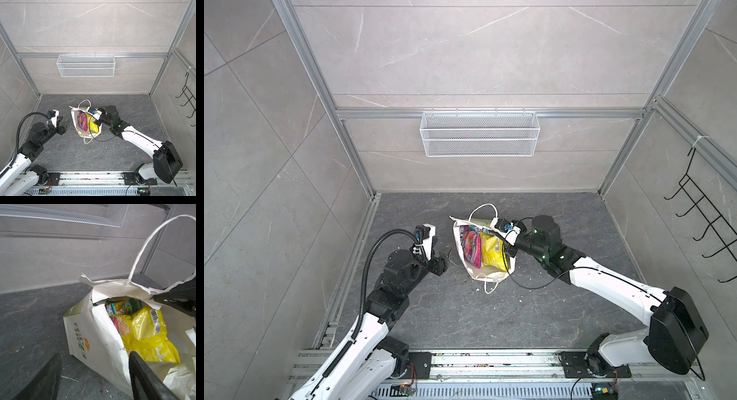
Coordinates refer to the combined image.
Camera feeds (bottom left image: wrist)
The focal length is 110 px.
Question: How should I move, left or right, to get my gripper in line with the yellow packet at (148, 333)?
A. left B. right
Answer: B

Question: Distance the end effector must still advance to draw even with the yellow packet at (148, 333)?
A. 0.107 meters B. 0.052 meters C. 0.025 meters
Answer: A

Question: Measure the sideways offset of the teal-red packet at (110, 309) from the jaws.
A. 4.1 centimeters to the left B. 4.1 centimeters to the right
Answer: B

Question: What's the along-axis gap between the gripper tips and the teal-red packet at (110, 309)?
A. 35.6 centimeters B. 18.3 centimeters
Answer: B

